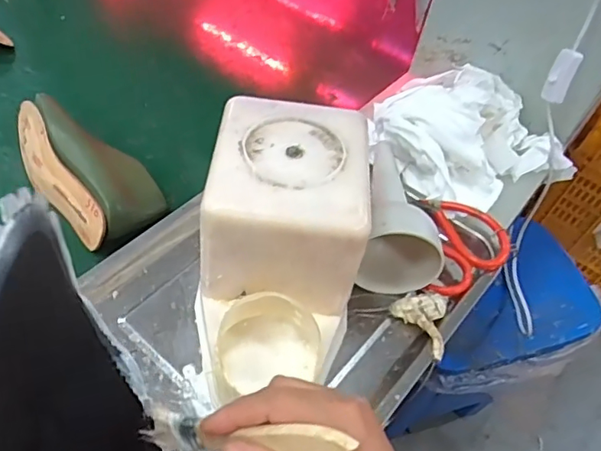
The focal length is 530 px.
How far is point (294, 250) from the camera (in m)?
0.39
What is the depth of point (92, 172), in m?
0.62
